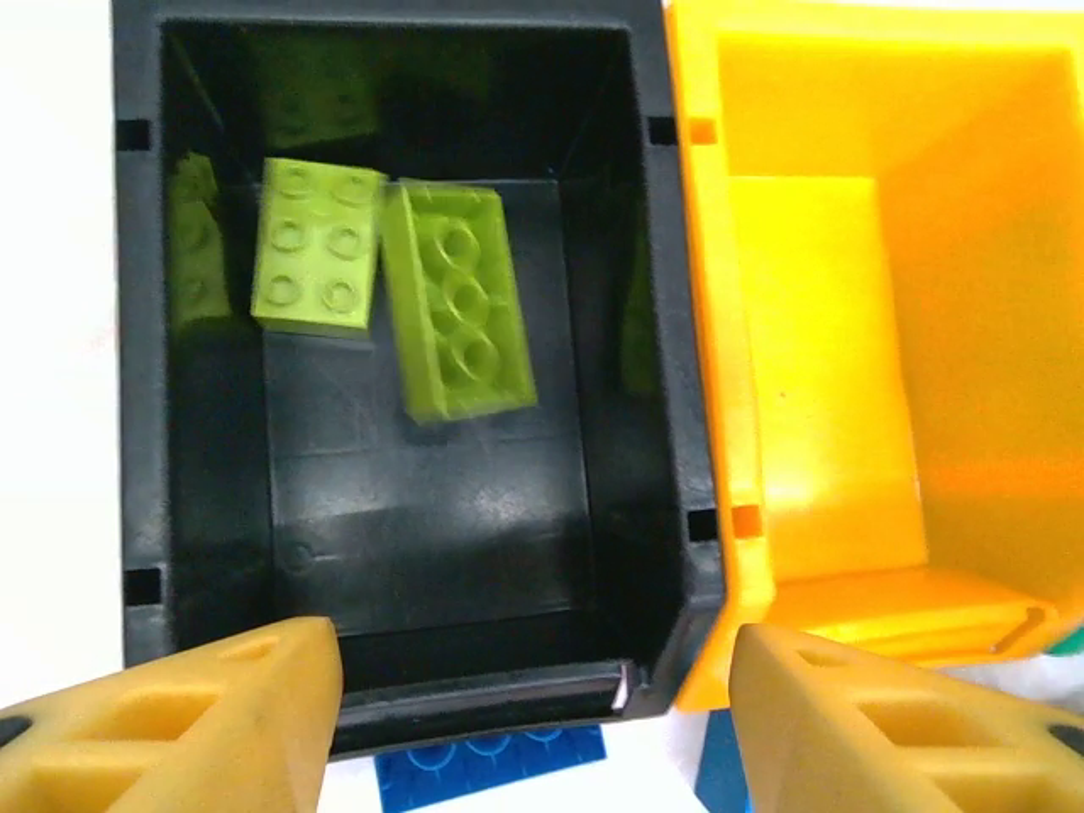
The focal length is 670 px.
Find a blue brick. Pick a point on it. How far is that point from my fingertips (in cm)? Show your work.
Where the fingertips would meet: pixel (536, 655), depth ≈ 9.4 cm
Blue brick: pixel (493, 771), depth ≈ 18.6 cm
Ahead = object depth − fingertip depth = 18.6 − 9.4 = 9.2 cm
Right of the fingertips ≈ -1.1 cm
Down from the fingertips ≈ 6.6 cm
Total distance = √(ahead² + right² + down²) = √(9.2² + (-1.1)² + 6.6²) = 11.4 cm
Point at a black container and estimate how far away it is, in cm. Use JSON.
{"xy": [141, 339], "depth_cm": 12.9}
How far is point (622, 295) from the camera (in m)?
0.169
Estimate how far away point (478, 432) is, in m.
0.214
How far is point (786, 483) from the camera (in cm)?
22.8
